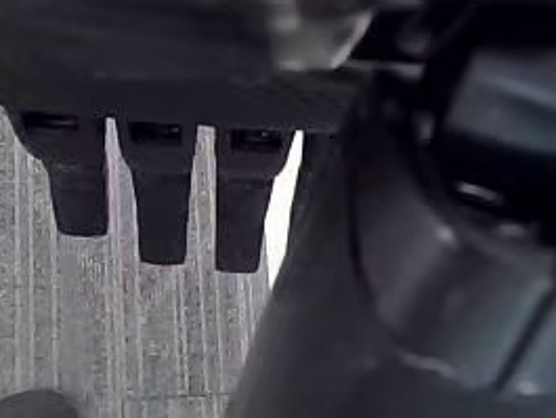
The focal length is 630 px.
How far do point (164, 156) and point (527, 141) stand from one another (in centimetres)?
8.2

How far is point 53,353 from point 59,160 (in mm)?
517

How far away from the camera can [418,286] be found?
0.053 m

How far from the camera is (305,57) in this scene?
62mm

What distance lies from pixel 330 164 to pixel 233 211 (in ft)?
0.268

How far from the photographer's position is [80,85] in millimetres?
91

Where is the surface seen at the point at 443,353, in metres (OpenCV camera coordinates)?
(0.014, 0.012, 0.053)

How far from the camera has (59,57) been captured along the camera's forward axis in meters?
0.067

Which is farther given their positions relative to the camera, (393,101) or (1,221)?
(1,221)

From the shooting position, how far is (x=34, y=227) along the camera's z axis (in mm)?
621

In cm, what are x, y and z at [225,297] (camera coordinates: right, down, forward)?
(-5.8, 9.5, 67.3)

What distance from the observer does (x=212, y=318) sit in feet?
2.169

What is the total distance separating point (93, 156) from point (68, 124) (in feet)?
0.052

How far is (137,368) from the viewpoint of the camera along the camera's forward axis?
0.619 m

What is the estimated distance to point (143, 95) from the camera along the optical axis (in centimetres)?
9.4

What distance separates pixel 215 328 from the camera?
65.8cm

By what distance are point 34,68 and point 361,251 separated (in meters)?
0.051

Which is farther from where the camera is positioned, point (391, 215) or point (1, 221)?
point (1, 221)

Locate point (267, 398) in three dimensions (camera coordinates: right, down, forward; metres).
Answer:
(-0.001, 0.020, 0.067)
